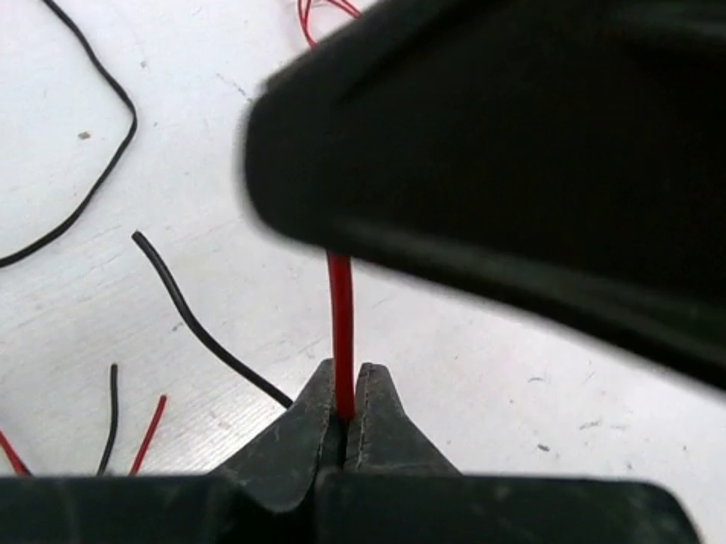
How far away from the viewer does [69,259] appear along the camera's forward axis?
0.341m

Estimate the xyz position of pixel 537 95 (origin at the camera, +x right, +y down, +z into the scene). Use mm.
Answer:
(13, -13, 44)

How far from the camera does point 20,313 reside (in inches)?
12.55

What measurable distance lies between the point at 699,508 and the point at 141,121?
448 mm

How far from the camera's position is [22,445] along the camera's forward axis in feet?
0.947

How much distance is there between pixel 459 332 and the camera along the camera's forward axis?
39.0 centimetres

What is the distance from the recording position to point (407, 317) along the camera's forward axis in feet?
1.264

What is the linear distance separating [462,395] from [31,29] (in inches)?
14.58

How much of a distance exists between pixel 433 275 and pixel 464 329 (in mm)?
350

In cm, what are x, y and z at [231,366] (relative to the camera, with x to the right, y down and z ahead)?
(-7.4, 5.3, 33.6)

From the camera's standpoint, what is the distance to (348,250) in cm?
5.1

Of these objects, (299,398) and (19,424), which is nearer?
(299,398)

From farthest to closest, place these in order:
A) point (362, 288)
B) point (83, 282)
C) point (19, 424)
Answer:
point (362, 288) > point (83, 282) > point (19, 424)

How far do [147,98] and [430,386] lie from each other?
26.7 centimetres

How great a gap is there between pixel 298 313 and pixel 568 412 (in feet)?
0.617

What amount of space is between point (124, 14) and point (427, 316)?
30.4 centimetres

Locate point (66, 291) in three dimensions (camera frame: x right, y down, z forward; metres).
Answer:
(-0.163, 0.011, 0.331)

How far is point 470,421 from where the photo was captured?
0.362m

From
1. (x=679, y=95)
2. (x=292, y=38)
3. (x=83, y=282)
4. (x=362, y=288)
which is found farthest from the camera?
(x=292, y=38)

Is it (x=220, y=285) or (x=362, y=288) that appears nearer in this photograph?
(x=220, y=285)

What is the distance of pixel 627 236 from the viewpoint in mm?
46

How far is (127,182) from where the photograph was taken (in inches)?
14.75

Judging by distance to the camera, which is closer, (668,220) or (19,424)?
(668,220)
